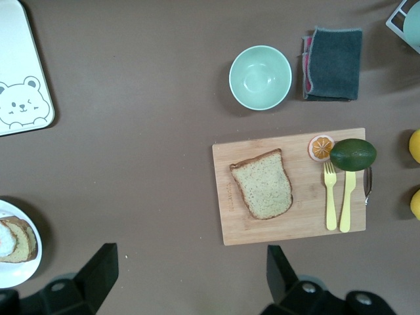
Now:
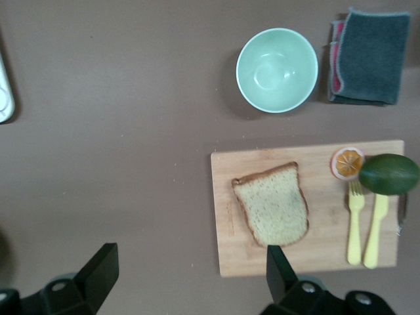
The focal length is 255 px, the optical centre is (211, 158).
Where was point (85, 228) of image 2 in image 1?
[112, 210]
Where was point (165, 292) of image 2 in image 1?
[179, 261]
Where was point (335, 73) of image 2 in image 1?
[306, 77]
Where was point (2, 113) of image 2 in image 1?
[45, 119]
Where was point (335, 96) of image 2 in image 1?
[308, 95]
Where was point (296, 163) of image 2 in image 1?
[280, 149]
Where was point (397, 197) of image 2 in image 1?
[363, 174]
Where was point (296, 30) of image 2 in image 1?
[274, 46]
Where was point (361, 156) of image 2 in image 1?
[332, 142]
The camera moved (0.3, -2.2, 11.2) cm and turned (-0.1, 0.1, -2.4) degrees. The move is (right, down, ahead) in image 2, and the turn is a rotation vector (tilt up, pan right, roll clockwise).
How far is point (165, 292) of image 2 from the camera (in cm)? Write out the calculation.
In image 1: (179, 261)
Lens distortion: small
Without the rotation = (179, 261) rotated by (0.1, -0.1, 2.4) degrees = (174, 259)
Parallax in y = 259 - 292 = -33 px
Pixels from centre = 259 - 158 = 101 px
Depth = (focal length · move down - pixels from centre · move ahead) / parallax = (255 · (-2.2) - 101 · 11.2) / (-33) = (-561 - 1131.2) / (-33) = -1692.2 / (-33) = 51.3 cm
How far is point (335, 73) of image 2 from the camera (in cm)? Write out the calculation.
In image 1: (306, 77)
Lens distortion: small
Without the rotation = (306, 77) rotated by (0.1, -0.1, 2.4) degrees = (309, 81)
Parallax in x = 309 - 335 = -26 px
Pixels from centre = 309 - 211 = 98 px
Depth = (focal length · move right - pixels from centre · move ahead) / parallax = (255 · 0.3 - 98 · 11.2) / (-26) = (76.5 - 1097.6) / (-26) = -1021.1 / (-26) = 39.3 cm
